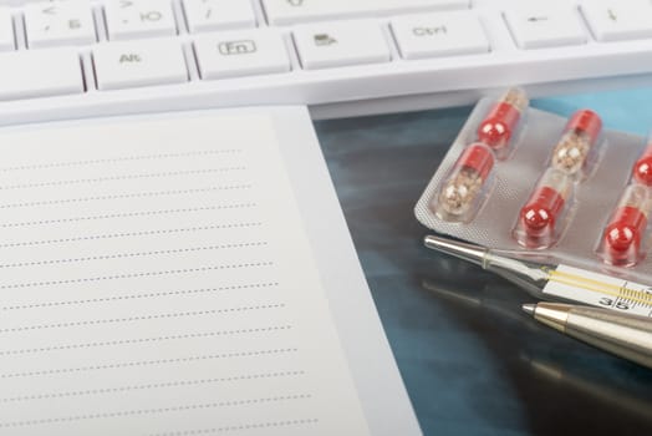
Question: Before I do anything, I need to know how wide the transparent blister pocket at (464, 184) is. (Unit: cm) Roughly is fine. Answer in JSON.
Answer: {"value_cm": 1}

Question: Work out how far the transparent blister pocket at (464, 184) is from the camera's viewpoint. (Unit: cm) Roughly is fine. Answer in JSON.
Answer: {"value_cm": 30}

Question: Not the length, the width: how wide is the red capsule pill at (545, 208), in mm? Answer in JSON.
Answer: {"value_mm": 7}

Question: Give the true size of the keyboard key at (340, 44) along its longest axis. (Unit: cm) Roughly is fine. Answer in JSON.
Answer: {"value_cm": 2}

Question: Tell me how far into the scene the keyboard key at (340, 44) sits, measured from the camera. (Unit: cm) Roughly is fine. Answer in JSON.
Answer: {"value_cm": 32}

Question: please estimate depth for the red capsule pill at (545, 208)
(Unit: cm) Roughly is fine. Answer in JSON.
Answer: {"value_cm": 30}

